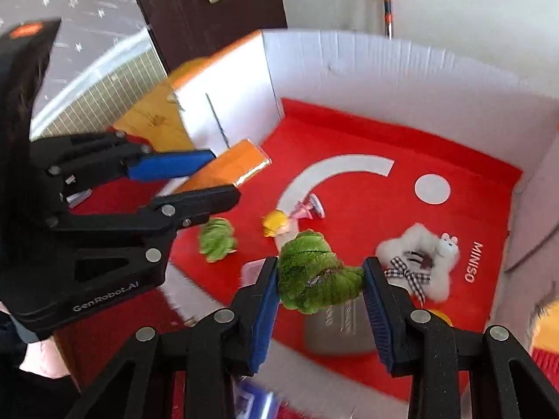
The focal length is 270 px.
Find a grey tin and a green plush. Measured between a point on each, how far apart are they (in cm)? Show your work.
Grey tin: pixel (340, 332), depth: about 14.0 cm
Green plush: pixel (318, 276), depth: about 10.0 cm
Offset across the image: about 4.9 cm
Depth offset = 14.0 - 10.0 = 4.0 cm
Distance = sqrt(offset across the image^2 + depth offset^2) = sqrt(4.9^2 + 4.0^2) = 6.3 cm
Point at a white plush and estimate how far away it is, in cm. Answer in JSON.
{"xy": [422, 263], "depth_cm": 16.7}
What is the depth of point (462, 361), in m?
0.06
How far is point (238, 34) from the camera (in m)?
1.14
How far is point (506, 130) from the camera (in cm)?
16.4
